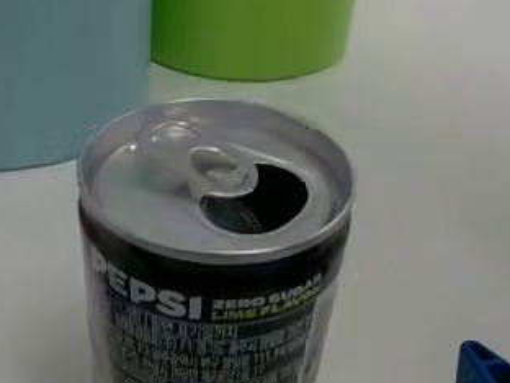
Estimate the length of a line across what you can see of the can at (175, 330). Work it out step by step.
True size ≈ 4.7 cm
Edge pixels: (90, 330), (326, 330)
Size in pixels = 326 − 90 = 236 px
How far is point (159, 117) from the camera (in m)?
0.137
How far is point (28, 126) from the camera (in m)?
0.287
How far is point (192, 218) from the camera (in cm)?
11.3
